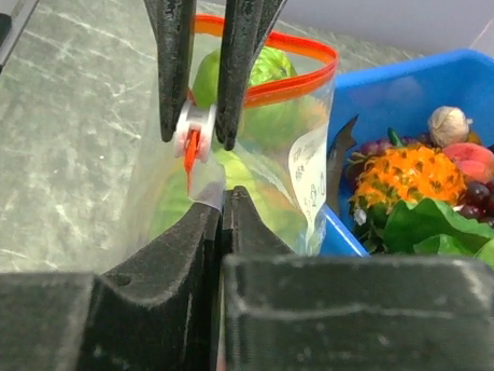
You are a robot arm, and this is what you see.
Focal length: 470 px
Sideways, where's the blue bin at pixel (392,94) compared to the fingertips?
0.159 metres to the right
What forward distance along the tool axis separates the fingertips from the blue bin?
0.266 metres
